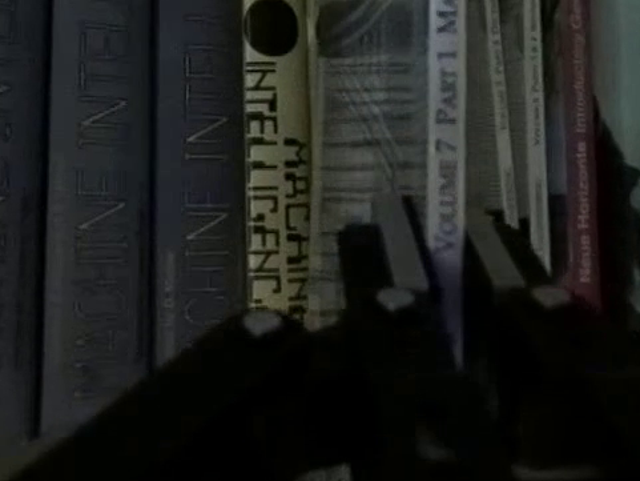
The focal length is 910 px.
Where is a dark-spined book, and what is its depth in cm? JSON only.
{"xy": [97, 327], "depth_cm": 30.3}
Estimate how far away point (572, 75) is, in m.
0.343
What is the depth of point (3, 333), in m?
0.284
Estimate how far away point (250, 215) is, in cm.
33.8
